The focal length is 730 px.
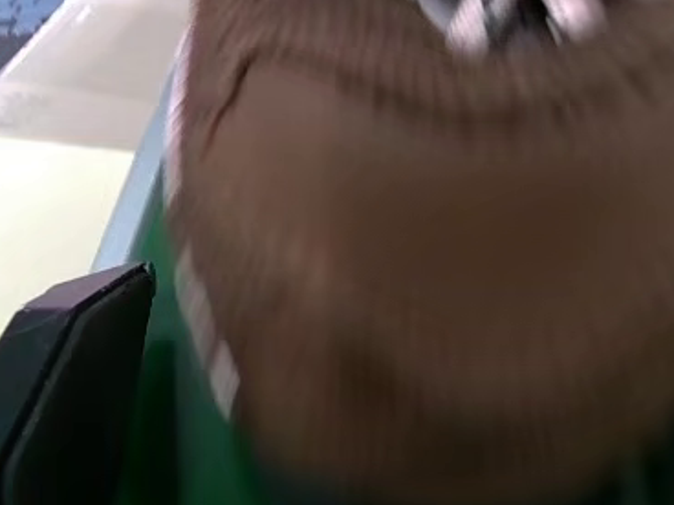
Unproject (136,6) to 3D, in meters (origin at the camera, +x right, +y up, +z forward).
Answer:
(-0.080, 0.098, 0.284)

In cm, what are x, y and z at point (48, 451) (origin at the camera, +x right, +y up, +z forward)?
(-2.7, -1.8, 6.6)

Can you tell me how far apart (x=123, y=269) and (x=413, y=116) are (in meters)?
0.041

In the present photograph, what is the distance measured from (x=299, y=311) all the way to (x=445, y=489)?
21 millimetres

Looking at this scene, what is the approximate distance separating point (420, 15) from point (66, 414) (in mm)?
54

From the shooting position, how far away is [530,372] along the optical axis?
0.212ft

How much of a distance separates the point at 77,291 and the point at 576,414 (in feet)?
0.175

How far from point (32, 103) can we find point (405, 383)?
0.734 ft

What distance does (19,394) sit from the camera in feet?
0.214

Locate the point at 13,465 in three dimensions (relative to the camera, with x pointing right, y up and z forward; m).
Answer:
(-0.027, -0.018, 0.060)

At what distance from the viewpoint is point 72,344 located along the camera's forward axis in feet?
0.234

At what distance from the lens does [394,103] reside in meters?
0.064

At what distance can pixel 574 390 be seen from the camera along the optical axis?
0.213 feet

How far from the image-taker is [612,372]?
0.217 ft

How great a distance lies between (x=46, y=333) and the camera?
72 millimetres

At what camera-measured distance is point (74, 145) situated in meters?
0.229

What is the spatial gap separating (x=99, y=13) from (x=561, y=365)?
26.7 cm

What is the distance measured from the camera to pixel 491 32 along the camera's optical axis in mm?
75
